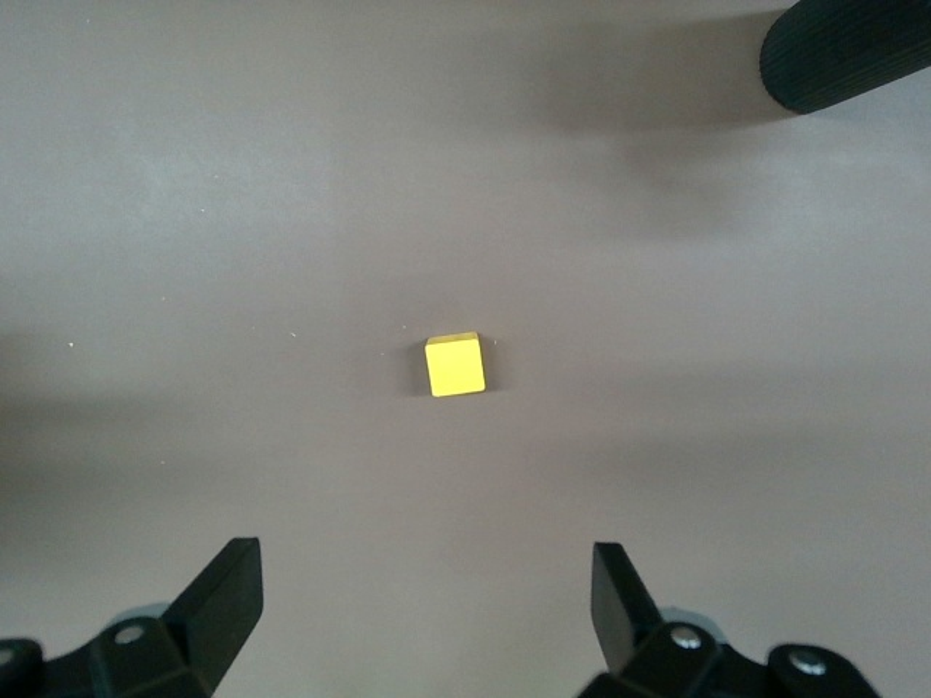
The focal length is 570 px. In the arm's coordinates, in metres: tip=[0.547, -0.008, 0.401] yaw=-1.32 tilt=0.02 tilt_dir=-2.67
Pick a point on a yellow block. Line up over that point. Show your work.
Yellow block: pixel (454, 365)
Spot straight below the gripper: (451, 362)
Error right in the picture ≈ 0.002 m
Error up in the picture ≈ -0.003 m
Picture right, in the arm's axes = (cos(yaw), sin(yaw)) = (cos(-1.32), sin(-1.32)) = (0.248, -0.969)
Picture up, in the arm's axes = (-sin(yaw), cos(yaw)) = (0.969, 0.248)
Move = error right × picture right + error up × picture up = 0.002 × (0.248, -0.969) + (-0.003) × (0.969, 0.248) = (-0.002, -0.003) m
New position = tip + move = (0.547, -0.008) + (-0.002, -0.003) = (0.545, -0.011) m
Length of the move = √((-0.002)² + (-0.003)²) = 0.004 m
Already lined up (within 0.02 m)? 0.004 < 0.02, so yes
